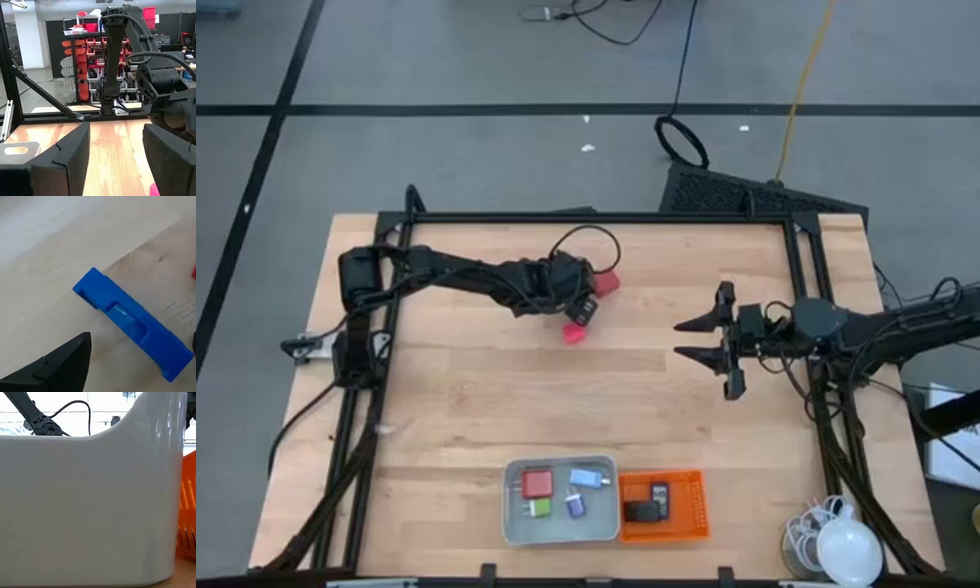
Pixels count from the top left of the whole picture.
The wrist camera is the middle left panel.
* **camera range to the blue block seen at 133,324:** 3.5 inches
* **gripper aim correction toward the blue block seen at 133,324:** left by 0.2 inches, up by 0.7 inches
